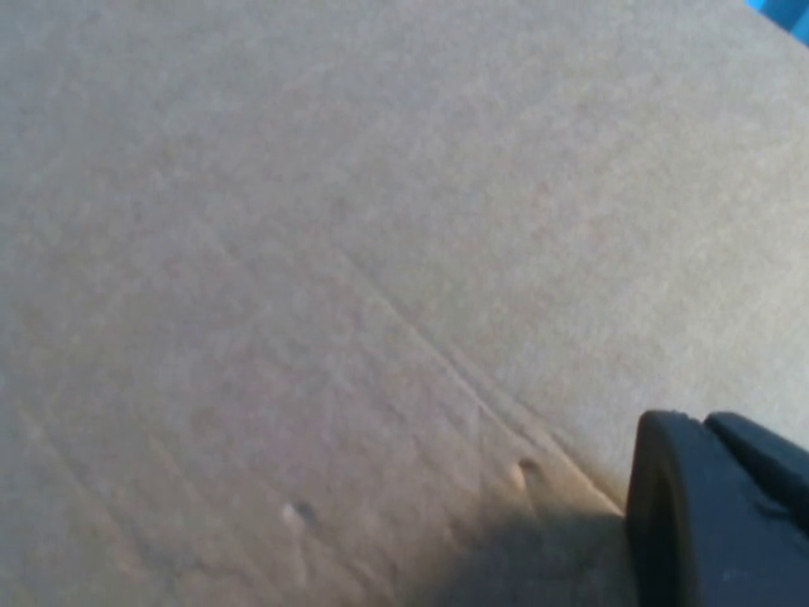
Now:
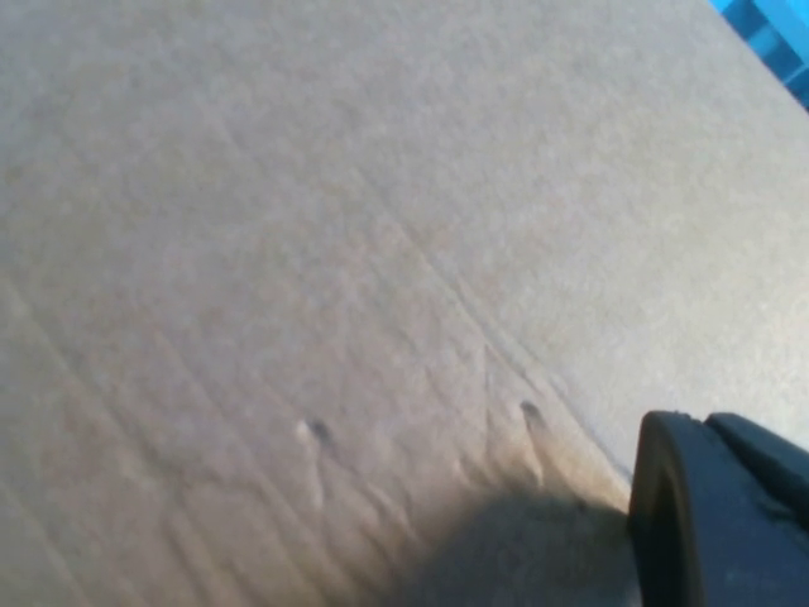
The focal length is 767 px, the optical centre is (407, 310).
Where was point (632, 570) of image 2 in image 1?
on the gripper
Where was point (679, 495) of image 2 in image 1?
on the gripper
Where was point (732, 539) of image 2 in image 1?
on the gripper
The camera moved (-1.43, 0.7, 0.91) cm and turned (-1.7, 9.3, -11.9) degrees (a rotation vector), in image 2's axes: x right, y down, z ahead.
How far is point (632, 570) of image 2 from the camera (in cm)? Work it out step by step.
Match in image 1: it moves with the camera, so can't triangulate
Depth ≈ 11.4 cm
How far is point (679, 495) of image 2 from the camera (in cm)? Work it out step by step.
Match in image 1: it moves with the camera, so can't triangulate
Depth ≈ 9.0 cm
